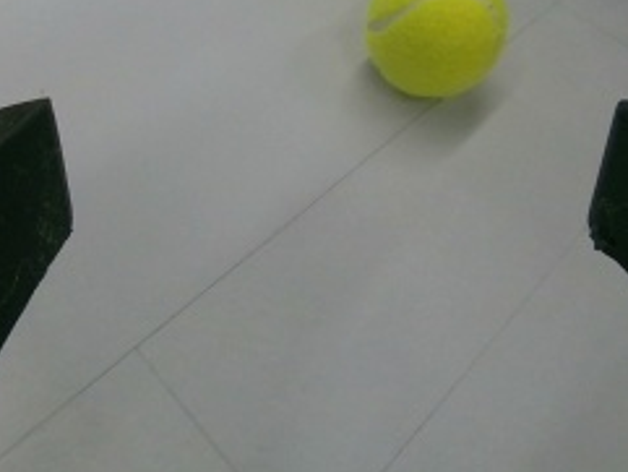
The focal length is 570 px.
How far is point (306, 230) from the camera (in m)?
0.244
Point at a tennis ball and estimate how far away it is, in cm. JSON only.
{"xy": [439, 14], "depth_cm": 24.2}
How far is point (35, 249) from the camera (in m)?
0.083
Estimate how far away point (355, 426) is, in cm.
20.1
